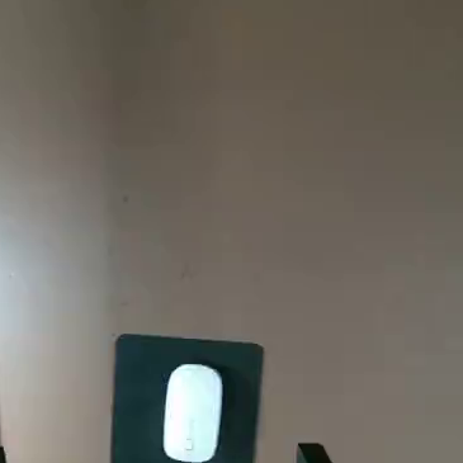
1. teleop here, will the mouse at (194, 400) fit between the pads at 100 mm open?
Yes.
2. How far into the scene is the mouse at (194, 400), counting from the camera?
52.6 cm.
